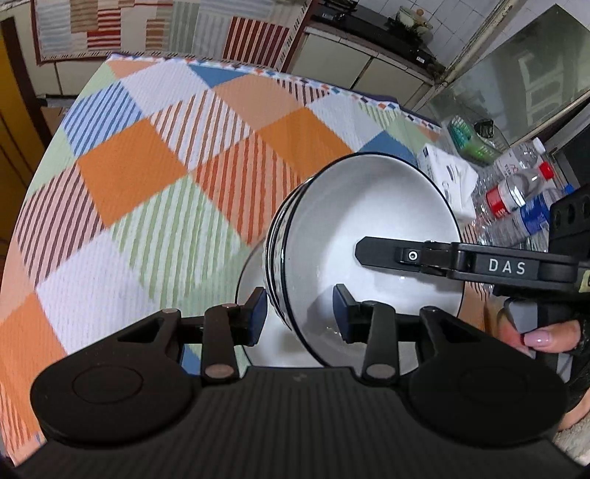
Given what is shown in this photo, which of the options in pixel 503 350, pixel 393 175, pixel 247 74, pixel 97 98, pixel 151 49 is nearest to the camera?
pixel 503 350

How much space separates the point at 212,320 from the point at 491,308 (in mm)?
479

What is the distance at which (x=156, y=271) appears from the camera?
259 mm

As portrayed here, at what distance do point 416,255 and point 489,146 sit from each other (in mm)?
445

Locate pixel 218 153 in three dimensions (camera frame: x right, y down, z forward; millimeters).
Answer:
(-106, -100, 347)

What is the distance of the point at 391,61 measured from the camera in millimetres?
1082

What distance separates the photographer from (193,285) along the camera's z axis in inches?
10.54

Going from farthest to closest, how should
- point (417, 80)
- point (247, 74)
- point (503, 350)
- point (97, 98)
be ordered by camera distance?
point (417, 80)
point (247, 74)
point (97, 98)
point (503, 350)

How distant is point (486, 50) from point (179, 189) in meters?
1.260

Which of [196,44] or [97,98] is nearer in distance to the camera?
[97,98]

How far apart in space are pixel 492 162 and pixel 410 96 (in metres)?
1.020

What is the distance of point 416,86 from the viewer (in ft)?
3.948

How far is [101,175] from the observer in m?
0.275

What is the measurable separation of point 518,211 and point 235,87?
53.1 centimetres

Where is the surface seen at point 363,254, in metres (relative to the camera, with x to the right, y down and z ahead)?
(0.041, 0.017, 0.168)

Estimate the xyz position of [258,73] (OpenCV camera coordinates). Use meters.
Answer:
(-0.074, -0.287, 0.449)

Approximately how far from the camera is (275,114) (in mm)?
413

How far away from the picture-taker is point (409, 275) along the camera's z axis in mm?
164

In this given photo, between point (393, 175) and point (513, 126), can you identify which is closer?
point (393, 175)

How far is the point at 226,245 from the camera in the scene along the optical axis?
29.9 cm

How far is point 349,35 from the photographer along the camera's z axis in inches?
39.62

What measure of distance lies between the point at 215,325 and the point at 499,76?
1151mm

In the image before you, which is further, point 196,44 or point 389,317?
point 196,44
